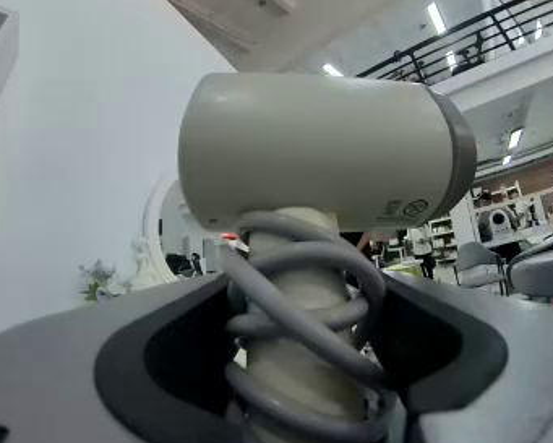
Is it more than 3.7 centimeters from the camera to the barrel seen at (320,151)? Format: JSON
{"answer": true}
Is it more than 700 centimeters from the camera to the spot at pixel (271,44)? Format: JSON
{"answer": false}
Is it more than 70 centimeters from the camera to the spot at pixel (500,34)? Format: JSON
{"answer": true}
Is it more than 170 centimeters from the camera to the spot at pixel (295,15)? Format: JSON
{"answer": true}
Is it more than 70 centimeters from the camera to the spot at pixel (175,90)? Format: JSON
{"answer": true}
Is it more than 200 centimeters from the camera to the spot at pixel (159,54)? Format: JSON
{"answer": false}
